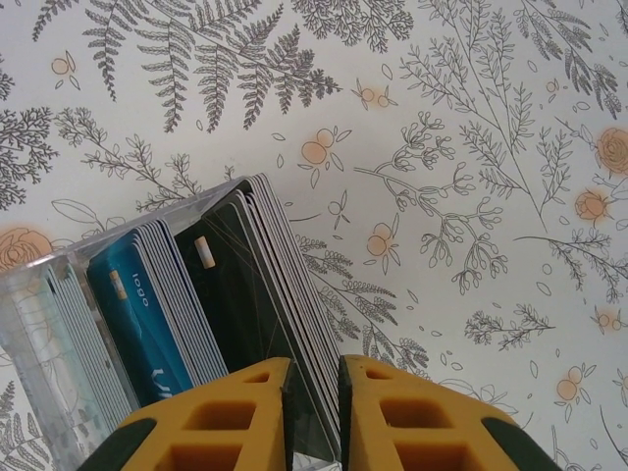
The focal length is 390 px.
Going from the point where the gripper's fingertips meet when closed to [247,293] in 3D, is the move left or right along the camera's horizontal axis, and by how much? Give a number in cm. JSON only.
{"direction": "left", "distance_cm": 2.2}

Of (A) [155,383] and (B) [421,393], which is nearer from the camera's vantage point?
(B) [421,393]

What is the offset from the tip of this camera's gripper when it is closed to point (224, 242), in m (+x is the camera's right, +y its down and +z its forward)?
(-0.029, -0.032, 0.029)

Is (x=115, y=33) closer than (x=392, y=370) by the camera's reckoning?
No

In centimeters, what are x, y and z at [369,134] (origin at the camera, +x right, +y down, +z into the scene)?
(2.9, -5.3, 20.5)

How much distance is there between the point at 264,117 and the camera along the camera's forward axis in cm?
19.5

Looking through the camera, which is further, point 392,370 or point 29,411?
point 29,411

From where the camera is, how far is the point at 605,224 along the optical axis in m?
0.229

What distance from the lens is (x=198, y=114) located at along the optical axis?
19.0cm

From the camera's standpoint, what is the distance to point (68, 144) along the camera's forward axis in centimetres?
17.9

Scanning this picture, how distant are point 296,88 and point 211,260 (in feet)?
0.366

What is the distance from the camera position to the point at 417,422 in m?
0.073

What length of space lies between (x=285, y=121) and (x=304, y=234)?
0.058 m

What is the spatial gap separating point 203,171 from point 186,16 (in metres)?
0.078

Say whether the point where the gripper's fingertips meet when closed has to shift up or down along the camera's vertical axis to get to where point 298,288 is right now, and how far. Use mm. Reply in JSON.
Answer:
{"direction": "up", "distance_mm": 18}

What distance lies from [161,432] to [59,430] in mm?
155

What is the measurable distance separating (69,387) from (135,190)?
94 mm

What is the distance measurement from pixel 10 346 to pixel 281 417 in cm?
16.8

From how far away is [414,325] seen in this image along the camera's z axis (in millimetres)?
205

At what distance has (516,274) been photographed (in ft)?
0.710

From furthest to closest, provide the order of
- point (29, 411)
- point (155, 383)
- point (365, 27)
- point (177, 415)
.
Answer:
point (365, 27), point (29, 411), point (155, 383), point (177, 415)

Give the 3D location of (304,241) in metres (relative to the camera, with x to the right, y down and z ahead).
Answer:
(-0.005, 0.004, 0.196)

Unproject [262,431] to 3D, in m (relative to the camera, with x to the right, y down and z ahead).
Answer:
(-0.008, 0.031, 0.060)

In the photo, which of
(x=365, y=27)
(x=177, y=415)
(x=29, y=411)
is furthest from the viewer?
(x=365, y=27)

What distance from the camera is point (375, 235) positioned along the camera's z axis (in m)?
0.203

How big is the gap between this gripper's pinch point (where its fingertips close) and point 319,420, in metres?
0.034

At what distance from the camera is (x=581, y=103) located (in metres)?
0.229
